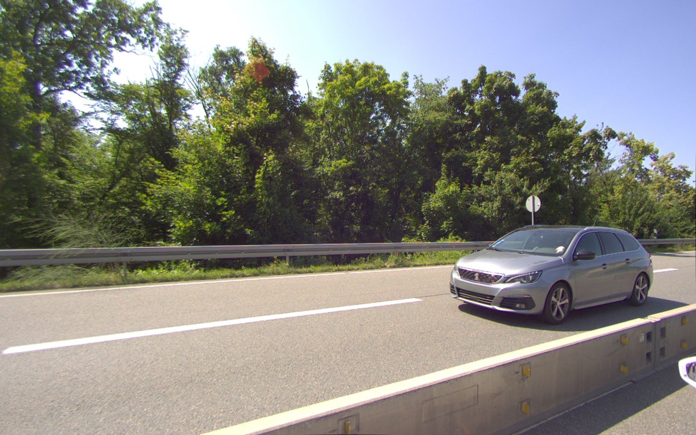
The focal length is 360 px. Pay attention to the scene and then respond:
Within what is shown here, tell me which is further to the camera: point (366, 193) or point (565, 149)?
point (366, 193)

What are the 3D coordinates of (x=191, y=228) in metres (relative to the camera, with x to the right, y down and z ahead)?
(-5.83, 0.28, 13.09)

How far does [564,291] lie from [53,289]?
30.4 feet

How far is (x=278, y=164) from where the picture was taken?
16690 millimetres

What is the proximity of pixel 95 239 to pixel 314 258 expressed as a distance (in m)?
7.20

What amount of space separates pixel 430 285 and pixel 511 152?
17378 millimetres

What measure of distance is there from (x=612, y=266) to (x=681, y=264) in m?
10.3

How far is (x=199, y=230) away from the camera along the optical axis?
1313 cm

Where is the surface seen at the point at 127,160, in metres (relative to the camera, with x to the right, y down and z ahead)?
(-15.44, -3.96, 24.73)

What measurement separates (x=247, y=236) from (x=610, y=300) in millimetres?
10538

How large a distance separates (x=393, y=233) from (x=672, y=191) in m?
32.1

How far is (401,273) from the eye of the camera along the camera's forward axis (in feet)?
31.9

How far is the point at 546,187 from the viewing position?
23761 mm

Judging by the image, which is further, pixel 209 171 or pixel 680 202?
pixel 680 202

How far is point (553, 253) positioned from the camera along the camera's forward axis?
5.96 metres

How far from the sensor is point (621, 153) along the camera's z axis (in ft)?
106

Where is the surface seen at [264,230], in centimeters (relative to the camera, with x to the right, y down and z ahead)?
(-329, 39, 1359)

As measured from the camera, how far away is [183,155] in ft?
47.7

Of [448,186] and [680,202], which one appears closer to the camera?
[448,186]

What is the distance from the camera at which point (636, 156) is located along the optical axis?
30.9 meters

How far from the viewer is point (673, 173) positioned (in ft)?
123

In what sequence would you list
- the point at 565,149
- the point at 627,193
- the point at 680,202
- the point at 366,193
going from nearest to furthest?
the point at 565,149
the point at 366,193
the point at 627,193
the point at 680,202

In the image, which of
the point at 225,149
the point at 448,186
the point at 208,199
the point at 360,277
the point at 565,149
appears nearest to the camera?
the point at 360,277
